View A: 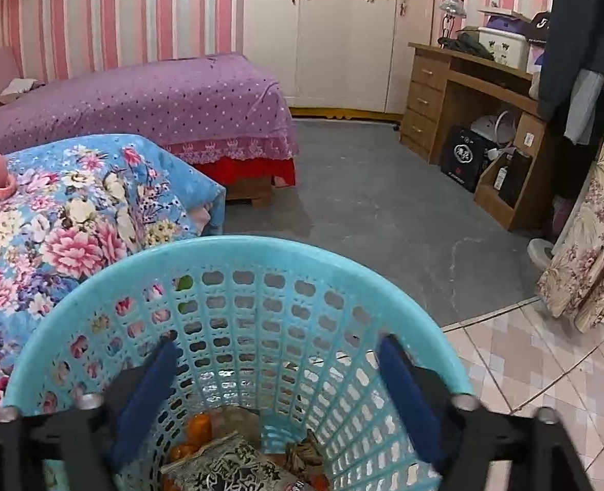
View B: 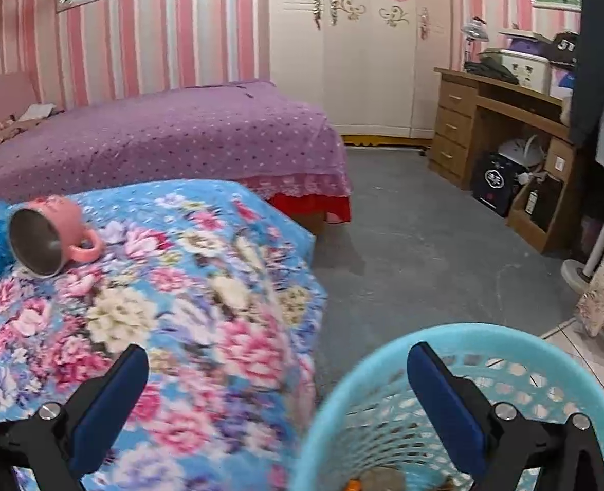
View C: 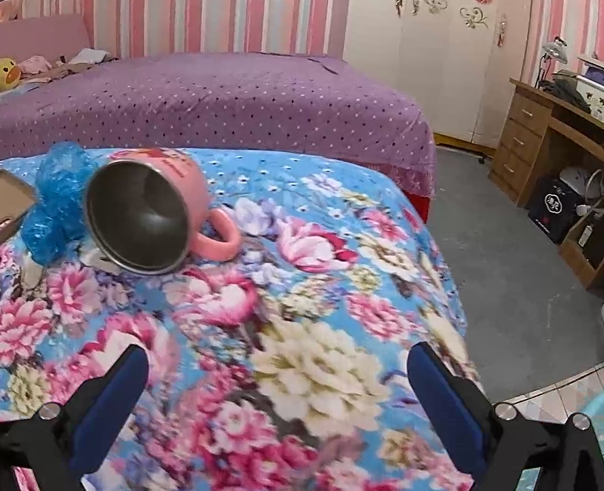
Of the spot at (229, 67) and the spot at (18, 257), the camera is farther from the spot at (229, 67).
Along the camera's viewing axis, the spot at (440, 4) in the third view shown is 161.6 centimetres out.
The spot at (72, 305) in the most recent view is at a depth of 15.7 centimetres.
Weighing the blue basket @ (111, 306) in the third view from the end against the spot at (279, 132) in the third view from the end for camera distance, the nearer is the blue basket @ (111, 306) in the third view from the end.
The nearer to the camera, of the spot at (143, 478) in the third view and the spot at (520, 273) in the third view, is the spot at (143, 478) in the third view.
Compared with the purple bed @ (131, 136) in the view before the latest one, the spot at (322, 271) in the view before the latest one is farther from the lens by 24.4 centimetres.
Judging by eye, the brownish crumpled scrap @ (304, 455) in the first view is 26.9 centimetres from the camera.
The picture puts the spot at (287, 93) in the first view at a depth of 220.4 centimetres.
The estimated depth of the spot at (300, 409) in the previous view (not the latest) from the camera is 21.1 centimetres.
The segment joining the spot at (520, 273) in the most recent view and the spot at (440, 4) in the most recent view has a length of 189.8 centimetres.
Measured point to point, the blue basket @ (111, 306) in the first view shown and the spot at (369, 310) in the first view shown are 17.3 centimetres apart.
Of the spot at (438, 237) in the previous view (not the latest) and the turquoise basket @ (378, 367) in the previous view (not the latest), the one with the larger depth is the spot at (438, 237) in the previous view (not the latest).
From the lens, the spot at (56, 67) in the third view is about 147.9 centimetres away.
